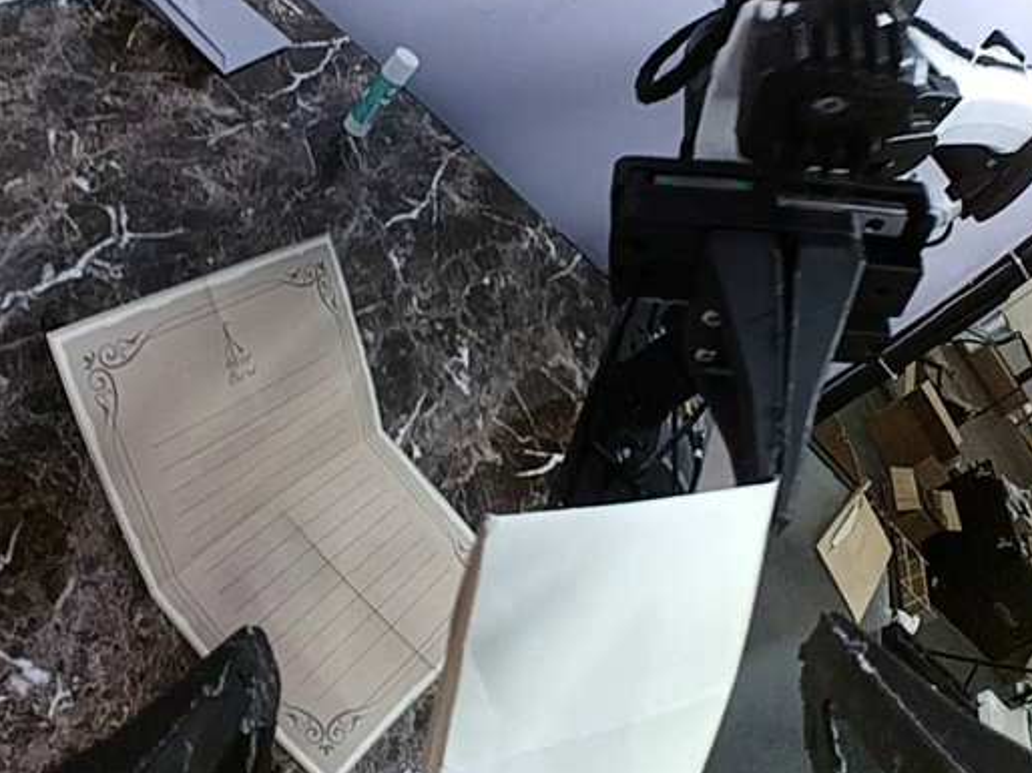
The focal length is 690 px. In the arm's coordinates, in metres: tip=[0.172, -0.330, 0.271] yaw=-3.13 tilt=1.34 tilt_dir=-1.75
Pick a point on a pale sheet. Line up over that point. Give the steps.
Pale sheet: at (270, 506)
Where the gripper would land: (171, 770)
Gap right in the picture: about 0.017 m
Gap up in the picture: about 0.149 m
Picture right, in the arm's axes = (cos(yaw), sin(yaw)) = (cos(-3.13), sin(-3.13)) = (-1.000, -0.012)
Picture up, in the arm's axes = (-sin(yaw), cos(yaw)) = (0.012, -1.000)
Move = gap right * picture right + gap up * picture up = 0.017 * (-1.000, -0.012) + 0.149 * (0.012, -1.000) = (-0.015, -0.149) m
Target = tip + move = (0.172, -0.330) + (-0.015, -0.149) = (0.157, -0.479) m
Distance to move = sqrt((-0.015)^2 + (-0.149)^2) = 0.150 m
Lined up before the move (within 0.02 m)? 0.150 >= 0.02, so no
